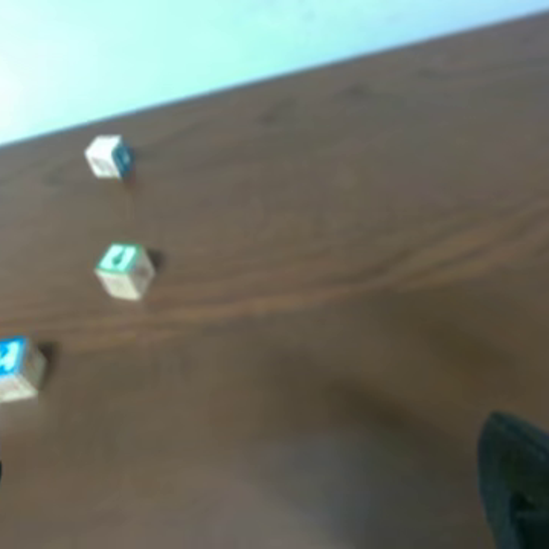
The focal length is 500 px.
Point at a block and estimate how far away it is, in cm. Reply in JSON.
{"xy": [127, 272], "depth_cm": 36.5}
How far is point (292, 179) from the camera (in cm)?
44.2
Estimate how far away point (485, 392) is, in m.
0.275
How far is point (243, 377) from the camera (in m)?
0.316
